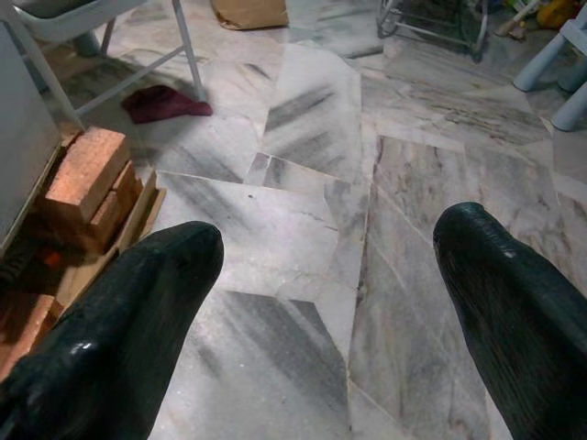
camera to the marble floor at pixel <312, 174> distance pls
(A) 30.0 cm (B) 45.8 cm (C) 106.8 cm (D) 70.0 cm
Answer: (C)
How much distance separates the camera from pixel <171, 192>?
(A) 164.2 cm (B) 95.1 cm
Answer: (B)
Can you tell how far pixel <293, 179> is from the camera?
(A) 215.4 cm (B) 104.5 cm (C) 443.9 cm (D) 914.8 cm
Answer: (B)
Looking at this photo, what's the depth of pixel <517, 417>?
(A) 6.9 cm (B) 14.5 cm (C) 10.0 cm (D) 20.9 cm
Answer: (A)
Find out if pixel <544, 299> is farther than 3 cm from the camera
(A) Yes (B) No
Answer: (A)
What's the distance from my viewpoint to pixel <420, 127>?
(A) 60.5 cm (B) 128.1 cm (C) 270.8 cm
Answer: (B)
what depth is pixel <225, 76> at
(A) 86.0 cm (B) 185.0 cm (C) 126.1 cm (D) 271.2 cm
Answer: (C)
